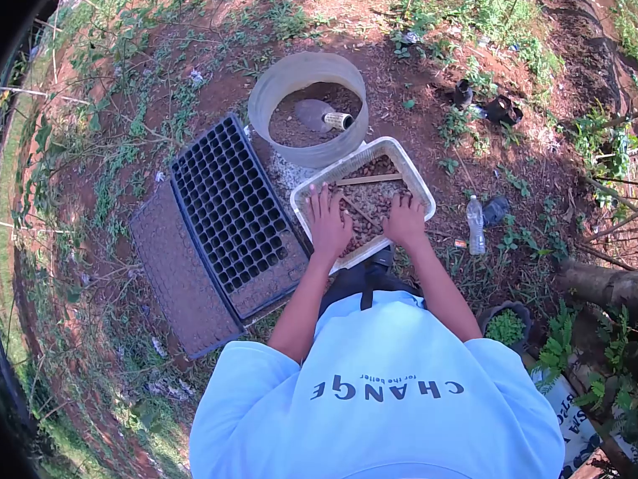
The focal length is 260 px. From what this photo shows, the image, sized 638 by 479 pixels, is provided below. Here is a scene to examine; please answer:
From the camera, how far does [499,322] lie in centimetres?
95.1

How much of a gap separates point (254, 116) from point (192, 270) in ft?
1.556

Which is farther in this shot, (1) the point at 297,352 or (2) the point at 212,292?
(2) the point at 212,292

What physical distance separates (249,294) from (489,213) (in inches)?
49.15

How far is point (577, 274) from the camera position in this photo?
80.8cm

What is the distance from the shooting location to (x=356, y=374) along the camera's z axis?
0.828 ft

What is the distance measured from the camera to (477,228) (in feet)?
3.787

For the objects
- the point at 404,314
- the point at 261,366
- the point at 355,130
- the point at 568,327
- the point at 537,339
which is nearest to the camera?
the point at 261,366

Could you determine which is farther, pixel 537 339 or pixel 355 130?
pixel 537 339

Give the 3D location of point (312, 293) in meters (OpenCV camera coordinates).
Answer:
(-0.014, 0.100, 0.477)

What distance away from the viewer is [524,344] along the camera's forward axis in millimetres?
926

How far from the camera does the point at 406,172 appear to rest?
0.579 metres

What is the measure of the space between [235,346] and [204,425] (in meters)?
0.164

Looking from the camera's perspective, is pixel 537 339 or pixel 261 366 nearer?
pixel 261 366

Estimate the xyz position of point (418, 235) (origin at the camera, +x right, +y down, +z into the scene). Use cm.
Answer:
(19.1, -0.7, 47.1)

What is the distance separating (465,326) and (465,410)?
201mm

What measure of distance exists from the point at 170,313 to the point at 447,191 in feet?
4.575

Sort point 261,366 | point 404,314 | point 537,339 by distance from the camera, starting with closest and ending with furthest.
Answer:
point 261,366 < point 404,314 < point 537,339

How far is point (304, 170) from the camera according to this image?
67.6 centimetres

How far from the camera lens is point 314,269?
19.89 inches

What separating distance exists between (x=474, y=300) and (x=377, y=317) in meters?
1.101

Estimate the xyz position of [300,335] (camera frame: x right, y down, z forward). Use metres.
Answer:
(-0.035, 0.163, 0.417)

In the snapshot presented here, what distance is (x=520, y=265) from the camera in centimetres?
109.7
